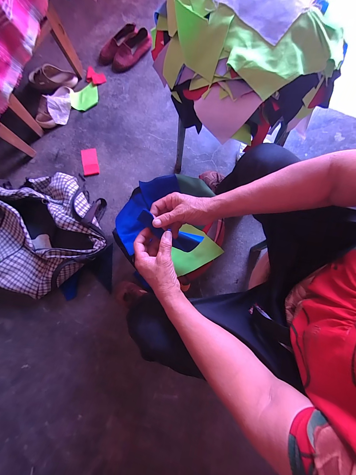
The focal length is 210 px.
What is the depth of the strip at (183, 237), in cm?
41.8
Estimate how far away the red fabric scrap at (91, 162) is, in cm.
88.4
